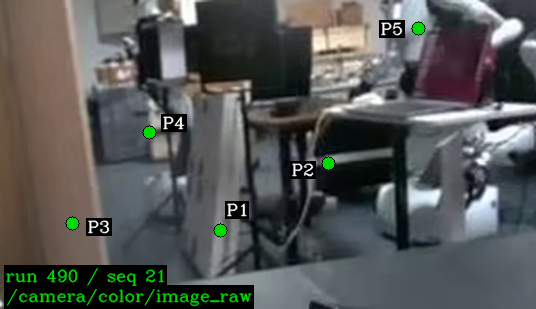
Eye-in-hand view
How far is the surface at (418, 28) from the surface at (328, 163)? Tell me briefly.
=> Best guess: 4.7 ft.
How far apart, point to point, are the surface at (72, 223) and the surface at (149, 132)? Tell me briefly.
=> roughly 14.4 ft
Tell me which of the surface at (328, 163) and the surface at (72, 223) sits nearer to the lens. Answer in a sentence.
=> The surface at (72, 223) is the nearer one.
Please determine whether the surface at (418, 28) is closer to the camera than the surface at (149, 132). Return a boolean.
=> True
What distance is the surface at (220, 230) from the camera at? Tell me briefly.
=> 9.0 ft or so.
